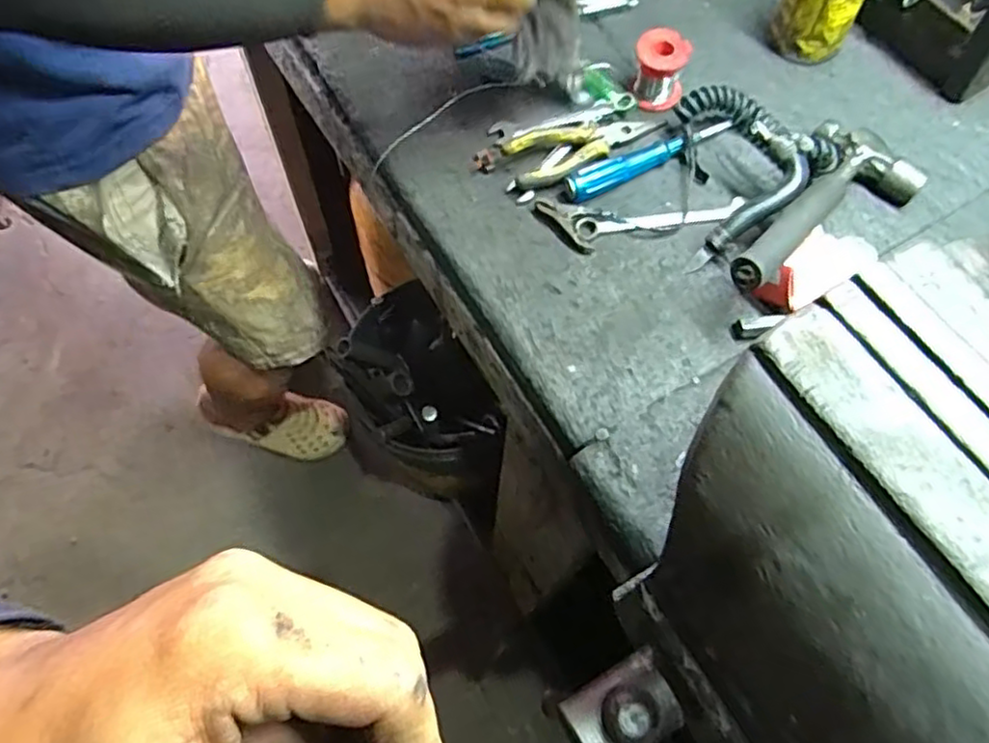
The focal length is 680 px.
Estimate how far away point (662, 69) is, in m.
0.639
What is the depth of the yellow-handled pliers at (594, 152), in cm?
64.8
